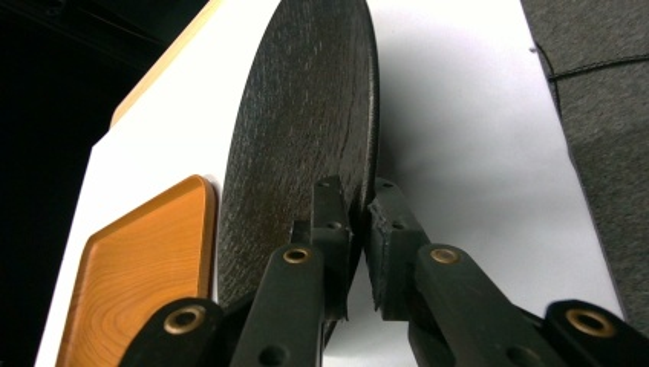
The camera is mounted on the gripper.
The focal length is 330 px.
point (164, 259) distance from viewpoint (centimetres): 32
point (141, 23) depth (centimetres): 144
depth to point (140, 116) (centimetres): 53
real distance point (368, 68) to point (164, 259) (centimetres): 30
point (512, 107)-point (20, 159) closer to camera: point (512, 107)
3D distance between point (140, 116) and point (456, 84) (centimetres): 51
point (456, 84) distance to camera (centimetres): 16
viewer distance to point (368, 68) (centimetres): 10
